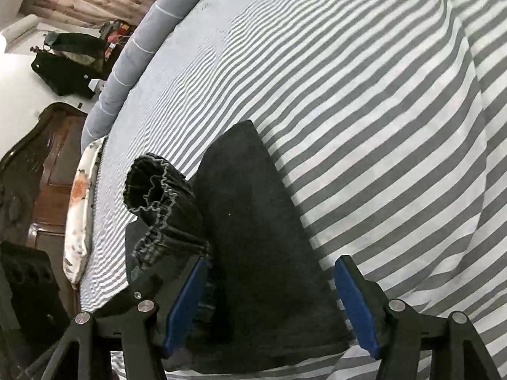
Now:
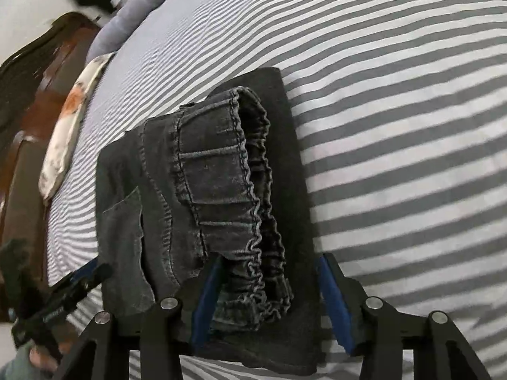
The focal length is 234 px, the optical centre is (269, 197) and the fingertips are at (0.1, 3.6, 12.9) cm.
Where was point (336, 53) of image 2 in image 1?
[291, 94]
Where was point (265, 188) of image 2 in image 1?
[263, 217]
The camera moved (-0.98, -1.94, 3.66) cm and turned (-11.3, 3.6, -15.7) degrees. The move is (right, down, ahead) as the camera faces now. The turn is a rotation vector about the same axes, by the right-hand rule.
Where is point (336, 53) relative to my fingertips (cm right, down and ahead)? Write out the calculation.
Match in image 1: (291, 94)
Lens distortion: too large to triangulate
Depth by eye ≈ 13.7 cm
Right of the camera ≈ 4.7 cm
Down from the camera ≈ -10.1 cm
Offset = (right, down, depth) − fingertips = (4.7, -10.1, 13.7) − (0.1, 3.6, 12.9) = (4.6, -13.7, 0.8) cm
Would closing now pinch that exact spot? no
